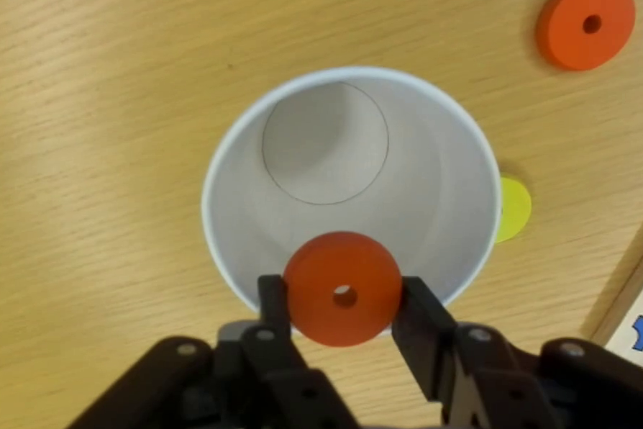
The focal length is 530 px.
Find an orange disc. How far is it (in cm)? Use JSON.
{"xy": [341, 276], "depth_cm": 16.0}
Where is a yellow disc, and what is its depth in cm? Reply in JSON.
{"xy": [517, 198], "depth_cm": 25.6}
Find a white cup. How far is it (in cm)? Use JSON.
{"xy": [354, 153], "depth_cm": 25.4}
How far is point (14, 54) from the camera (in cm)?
25.5
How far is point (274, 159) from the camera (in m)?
0.26
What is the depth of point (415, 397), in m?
0.32
